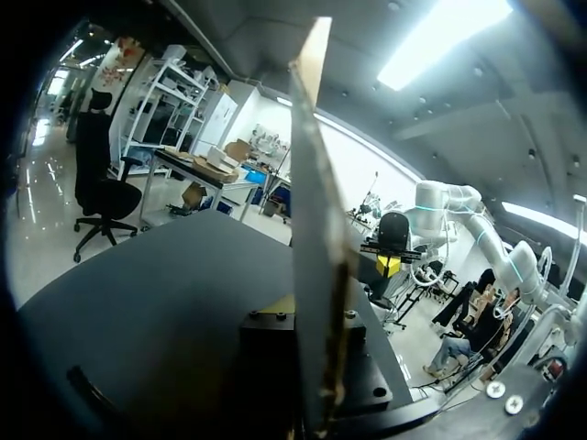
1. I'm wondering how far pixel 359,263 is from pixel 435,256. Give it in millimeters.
approx 911 millimeters
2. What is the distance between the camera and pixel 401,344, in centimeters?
Its depth is about 168.7 centimeters.
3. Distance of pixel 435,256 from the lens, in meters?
It's roughly 1.501 meters from the lens.
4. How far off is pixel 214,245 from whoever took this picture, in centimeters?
Somewhere near 48.9 centimeters.
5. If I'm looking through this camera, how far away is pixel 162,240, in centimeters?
I'd say 37.5 centimeters.
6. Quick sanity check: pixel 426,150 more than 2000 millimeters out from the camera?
Yes.
